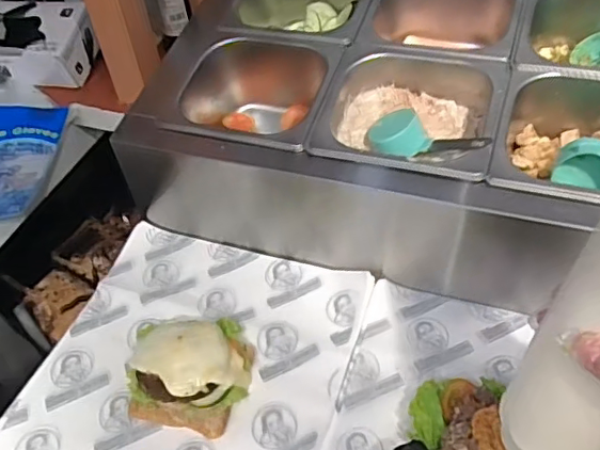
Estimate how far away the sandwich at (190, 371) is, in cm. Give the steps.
Edges: (126, 375), (251, 375)
True span ≈ 12.2 cm
Span in the image = 251 − 126 = 125 px
Focal length ≈ 600 px
Distance = focal length × true span / span in the image = 600 × 12.2 / 125 = 58.6 cm
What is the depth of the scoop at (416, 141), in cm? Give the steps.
Edges: (373, 152), (488, 137)
True span ≈ 11.4 cm
Span in the image = √((488 − 373)² + (152 − 137)²) = 116 px
Distance = focal length × true span / span in the image = 600 × 11.4 / 116 = 59.0 cm
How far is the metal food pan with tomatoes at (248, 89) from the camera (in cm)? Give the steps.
Edges: (160, 125), (343, 50)
True span ≈ 23.0 cm
Span in the image = √((343 − 160)² + (125 − 50)²) = 198 px
Distance = focal length × true span / span in the image = 600 × 23.0 / 198 = 69.7 cm
